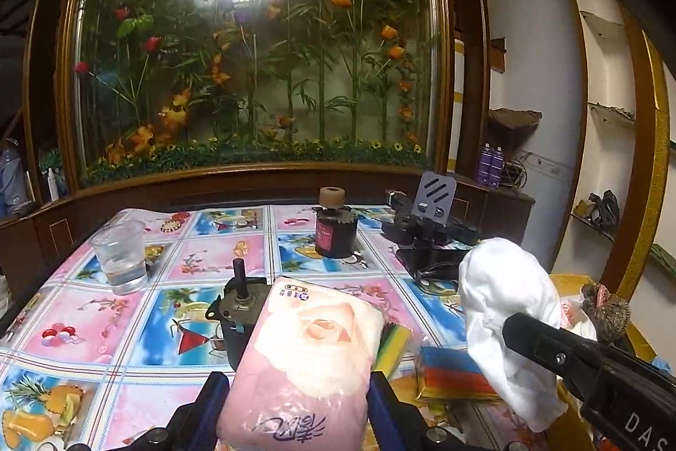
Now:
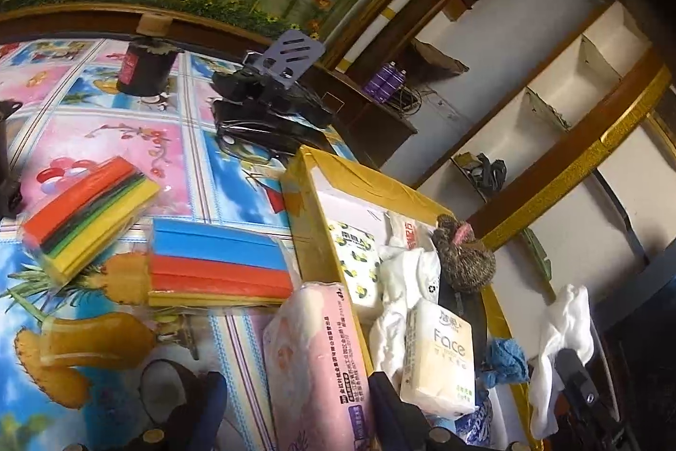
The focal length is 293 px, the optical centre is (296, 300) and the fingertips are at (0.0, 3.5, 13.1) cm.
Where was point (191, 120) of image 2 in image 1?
[390, 272]
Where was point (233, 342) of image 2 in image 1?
[481, 421]
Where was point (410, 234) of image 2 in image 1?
[568, 312]
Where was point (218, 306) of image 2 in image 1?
[468, 401]
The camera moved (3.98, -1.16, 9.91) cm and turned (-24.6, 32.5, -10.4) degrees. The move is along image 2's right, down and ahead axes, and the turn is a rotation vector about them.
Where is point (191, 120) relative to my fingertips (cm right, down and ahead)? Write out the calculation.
Same point in image 1: (390, 272)
Lens distortion: too large to triangulate
Depth by eye: about 23.8 cm
Right of the camera: about -10.5 cm
Down from the camera: about -18.0 cm
Offset = (right, down, depth) - fingertips = (-10.5, -18.0, 23.8) - (0.0, 3.5, 13.1) = (-10.5, -21.5, 10.7) cm
Would the fingertips close on that exact spot? no
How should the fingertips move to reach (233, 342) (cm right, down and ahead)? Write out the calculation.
Same point in image 1: (481, 421)
Lens distortion: too large to triangulate
Depth by eye: about 15.3 cm
Right of the camera = (x - centre x) * depth / focal length = (233 - 296) * 15.3 / 293 = -3.3 cm
Down from the camera = (y - centre y) * depth / focal length = (342 - 300) * 15.3 / 293 = 2.2 cm
Offset = (right, down, depth) - fingertips = (-3.3, 2.2, 15.3) - (0.0, 3.5, 13.1) = (-3.3, -1.3, 2.2) cm
Would the fingertips close on that exact spot? no
